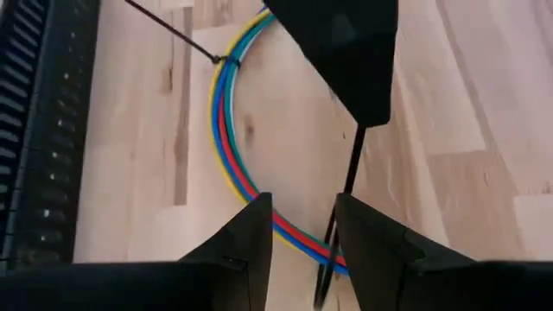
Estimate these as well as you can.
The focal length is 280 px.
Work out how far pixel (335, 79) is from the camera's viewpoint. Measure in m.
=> About 0.099 m
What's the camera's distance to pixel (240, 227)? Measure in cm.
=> About 7.4 cm
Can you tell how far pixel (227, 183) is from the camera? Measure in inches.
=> About 8.4 in
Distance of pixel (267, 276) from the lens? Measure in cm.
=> About 9.4 cm
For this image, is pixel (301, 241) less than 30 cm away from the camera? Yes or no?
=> Yes
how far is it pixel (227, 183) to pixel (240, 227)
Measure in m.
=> About 0.141 m
